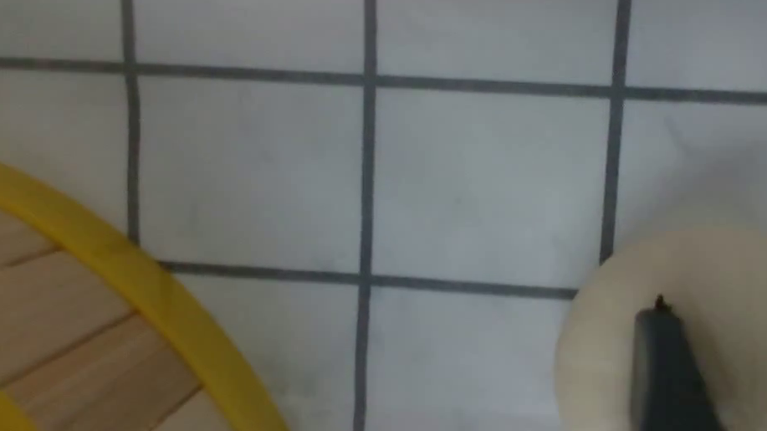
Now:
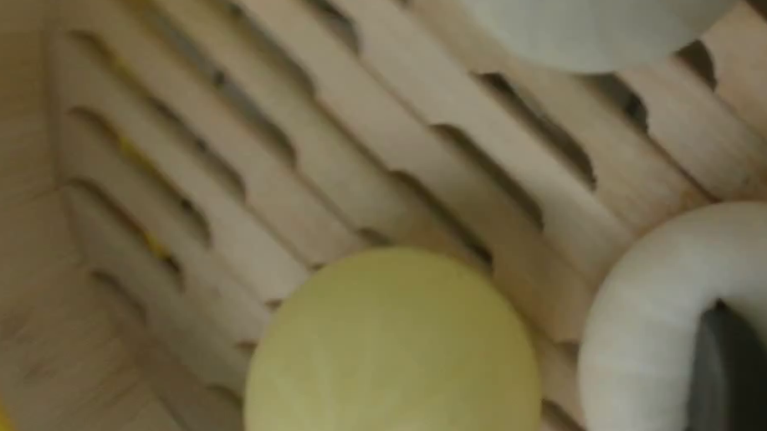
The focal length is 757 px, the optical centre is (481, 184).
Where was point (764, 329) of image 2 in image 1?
on the gripper
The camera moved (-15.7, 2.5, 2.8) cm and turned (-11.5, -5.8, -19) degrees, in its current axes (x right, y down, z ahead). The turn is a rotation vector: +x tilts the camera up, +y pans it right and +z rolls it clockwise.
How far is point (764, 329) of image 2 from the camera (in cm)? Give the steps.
In image 1: it moves with the camera, so can't triangulate
Depth: about 11.2 cm
